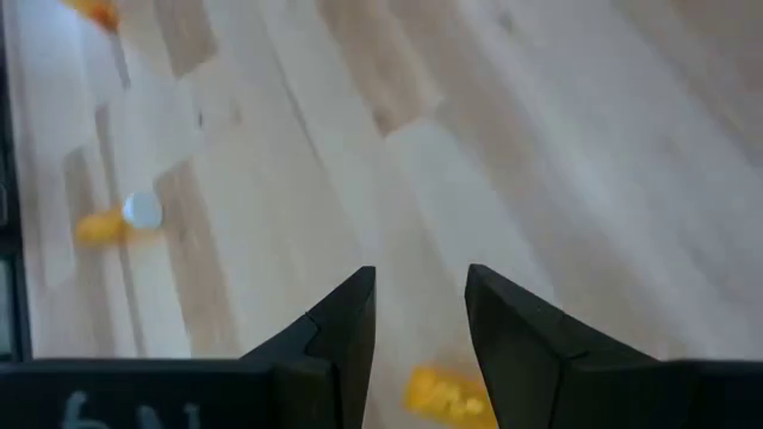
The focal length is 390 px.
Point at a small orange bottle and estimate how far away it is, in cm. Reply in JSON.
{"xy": [446, 397], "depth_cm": 19.0}
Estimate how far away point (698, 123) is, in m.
0.192
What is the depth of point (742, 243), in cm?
17.5
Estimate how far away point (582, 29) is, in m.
0.221
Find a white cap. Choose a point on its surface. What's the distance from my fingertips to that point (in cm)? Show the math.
Where the fingertips would meet: pixel (424, 281), depth ≈ 10.9 cm
White cap: pixel (141, 209), depth ≈ 27.5 cm
Forward = object depth - fingertip depth = 27.5 - 10.9 = 16.6 cm
Right of the fingertips ≈ -18.7 cm
Down from the fingertips ≈ -2.4 cm
Distance = √(forward² + right² + down²) = √(16.6² + (-18.7)² + (-2.4)²) = 25.1 cm
